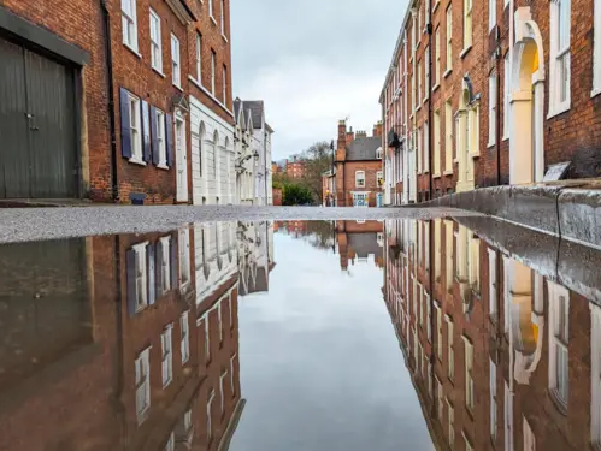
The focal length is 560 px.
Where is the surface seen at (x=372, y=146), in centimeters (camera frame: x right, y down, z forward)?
(797, -873, 6168)

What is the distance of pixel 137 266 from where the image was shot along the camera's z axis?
3.07 metres

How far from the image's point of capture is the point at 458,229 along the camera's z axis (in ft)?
18.8

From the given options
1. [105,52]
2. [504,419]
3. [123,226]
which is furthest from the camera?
[105,52]

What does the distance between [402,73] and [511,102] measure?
19.4 m

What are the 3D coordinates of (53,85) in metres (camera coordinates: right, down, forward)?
(-4.75, -2.69, 11.14)

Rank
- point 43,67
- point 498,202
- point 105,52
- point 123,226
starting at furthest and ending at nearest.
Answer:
point 105,52
point 43,67
point 498,202
point 123,226

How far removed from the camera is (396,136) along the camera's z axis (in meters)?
31.5

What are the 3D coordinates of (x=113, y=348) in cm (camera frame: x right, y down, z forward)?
(-50, 33, 152)

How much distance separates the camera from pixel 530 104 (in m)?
10.8

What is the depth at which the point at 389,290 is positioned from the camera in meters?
2.60

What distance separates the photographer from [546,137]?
9374 mm

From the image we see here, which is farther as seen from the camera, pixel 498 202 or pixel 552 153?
pixel 552 153

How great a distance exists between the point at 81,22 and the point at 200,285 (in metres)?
11.2

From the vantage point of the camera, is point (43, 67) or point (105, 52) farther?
point (105, 52)

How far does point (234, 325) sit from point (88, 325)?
1.48ft

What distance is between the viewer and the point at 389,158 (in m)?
36.4

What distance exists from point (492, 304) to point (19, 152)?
9638 millimetres

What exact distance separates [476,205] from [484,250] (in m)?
5.43

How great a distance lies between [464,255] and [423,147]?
1995 centimetres

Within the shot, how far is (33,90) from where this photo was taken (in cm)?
1037

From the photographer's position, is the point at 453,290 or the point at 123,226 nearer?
the point at 453,290

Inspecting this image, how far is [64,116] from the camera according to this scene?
11508mm
